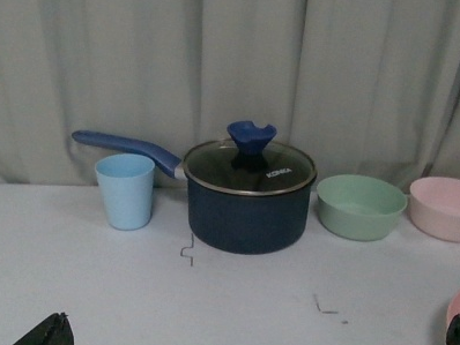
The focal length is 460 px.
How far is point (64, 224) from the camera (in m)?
0.632
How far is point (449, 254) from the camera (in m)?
0.594
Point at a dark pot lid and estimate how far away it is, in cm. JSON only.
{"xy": [216, 165], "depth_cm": 57.6}
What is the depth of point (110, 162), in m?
0.629
